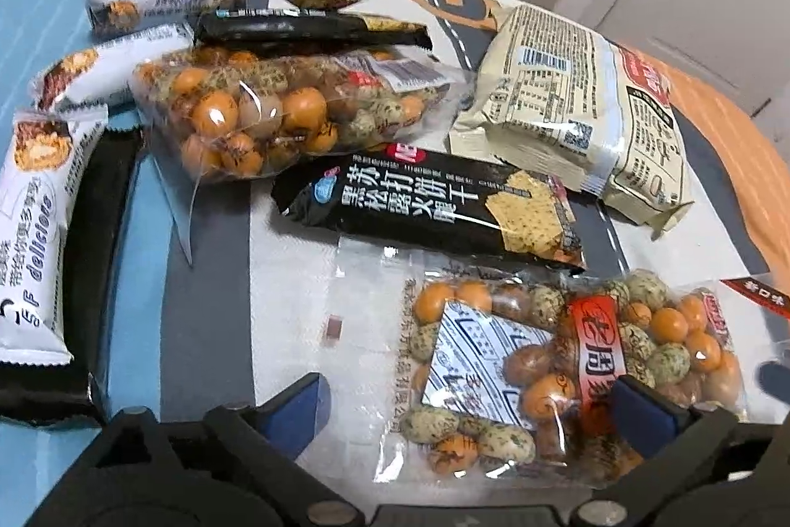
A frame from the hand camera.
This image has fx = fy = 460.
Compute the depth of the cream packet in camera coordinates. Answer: 231 mm.
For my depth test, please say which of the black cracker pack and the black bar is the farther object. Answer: The black cracker pack.
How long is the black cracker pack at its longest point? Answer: 126 mm.
